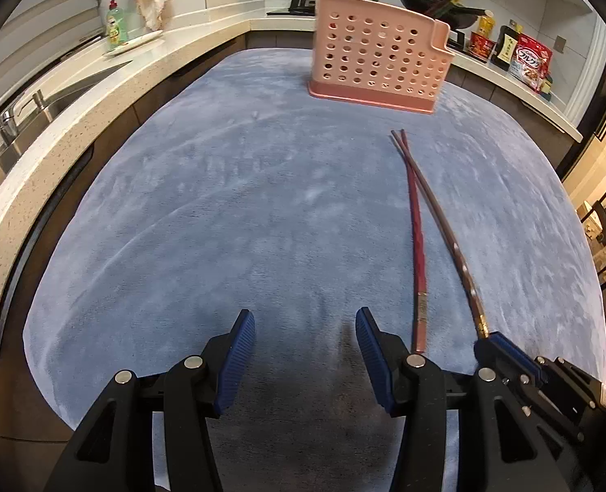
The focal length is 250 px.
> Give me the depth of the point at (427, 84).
25.8 centimetres
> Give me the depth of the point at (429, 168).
22.4 centimetres
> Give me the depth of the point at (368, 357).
9.5 centimetres
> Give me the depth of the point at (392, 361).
7.6 centimetres
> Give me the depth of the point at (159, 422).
10.1 centimetres
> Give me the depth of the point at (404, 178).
21.0 centimetres
